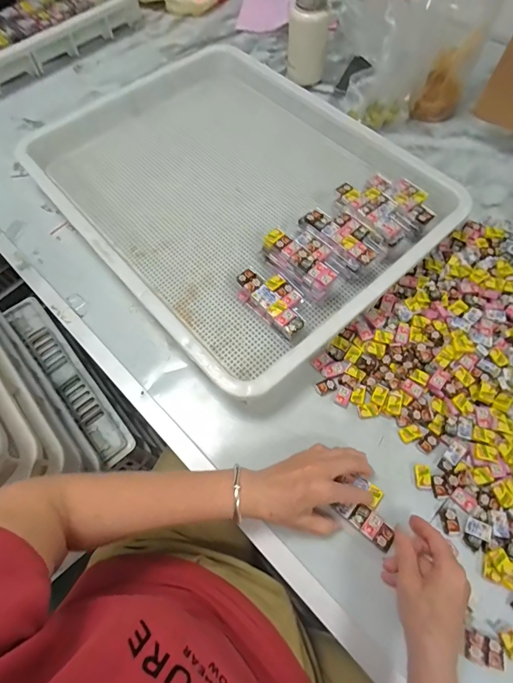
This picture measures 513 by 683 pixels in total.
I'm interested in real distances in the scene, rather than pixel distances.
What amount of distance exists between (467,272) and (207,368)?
16.58 inches

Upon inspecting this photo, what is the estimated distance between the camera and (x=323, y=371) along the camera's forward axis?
506 millimetres

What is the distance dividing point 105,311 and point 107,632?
1.408 ft

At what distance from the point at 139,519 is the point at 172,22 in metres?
1.169

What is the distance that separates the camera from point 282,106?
2.356 feet

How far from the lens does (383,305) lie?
0.545m

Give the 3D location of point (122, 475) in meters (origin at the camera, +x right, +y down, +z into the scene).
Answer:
(-0.132, 0.132, 0.358)

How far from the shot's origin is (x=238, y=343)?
517mm

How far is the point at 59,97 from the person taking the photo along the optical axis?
0.811m

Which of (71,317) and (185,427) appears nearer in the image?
(185,427)

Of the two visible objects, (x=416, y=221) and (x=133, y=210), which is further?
(x=133, y=210)

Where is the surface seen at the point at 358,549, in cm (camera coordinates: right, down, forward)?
(11.5, 23.3, 40.9)

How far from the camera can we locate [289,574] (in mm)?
406

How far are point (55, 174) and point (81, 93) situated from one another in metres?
0.307

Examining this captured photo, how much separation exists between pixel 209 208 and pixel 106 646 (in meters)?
0.578

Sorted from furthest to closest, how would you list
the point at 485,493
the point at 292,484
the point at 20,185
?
the point at 20,185 > the point at 485,493 > the point at 292,484

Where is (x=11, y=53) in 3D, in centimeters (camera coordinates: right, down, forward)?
(-52.9, -62.1, 78.8)

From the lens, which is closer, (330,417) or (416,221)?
(330,417)

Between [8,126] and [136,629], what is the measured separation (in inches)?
37.04

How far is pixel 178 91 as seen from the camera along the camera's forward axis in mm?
745

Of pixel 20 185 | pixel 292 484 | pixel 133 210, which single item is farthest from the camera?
pixel 20 185

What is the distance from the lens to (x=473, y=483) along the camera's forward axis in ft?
1.420

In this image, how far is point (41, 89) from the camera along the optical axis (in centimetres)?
82.5
